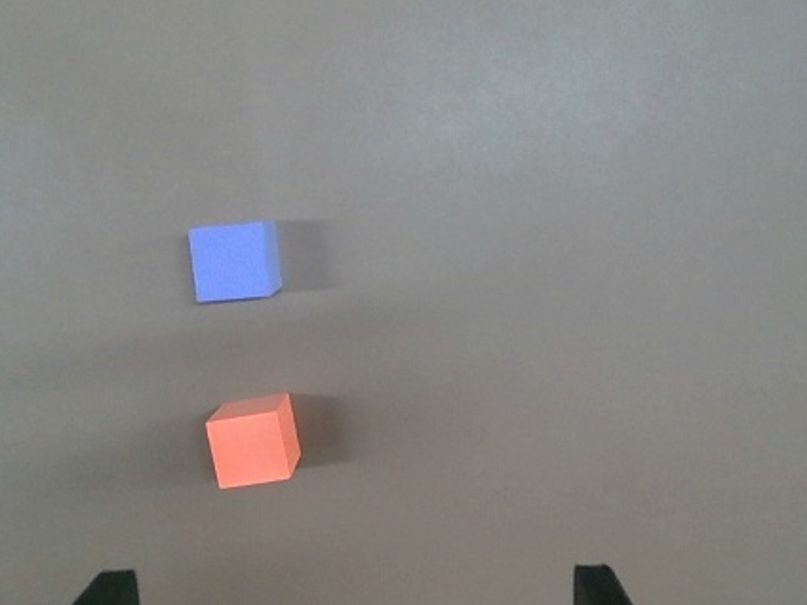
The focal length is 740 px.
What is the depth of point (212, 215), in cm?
64.9
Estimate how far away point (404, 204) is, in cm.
64.5
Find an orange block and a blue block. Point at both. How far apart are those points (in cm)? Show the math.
Orange block: at (252, 432), depth ~ 61.6 cm
Blue block: at (235, 259), depth ~ 59.2 cm
Offset across the image ~ 14.3 cm
Depth offset = 61.6 - 59.2 = 2.4 cm
Distance = sqrt(offset across the image**2 + depth offset**2) = sqrt(14.3**2 + 2.4**2) = 14.5 cm
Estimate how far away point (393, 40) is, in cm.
62.2
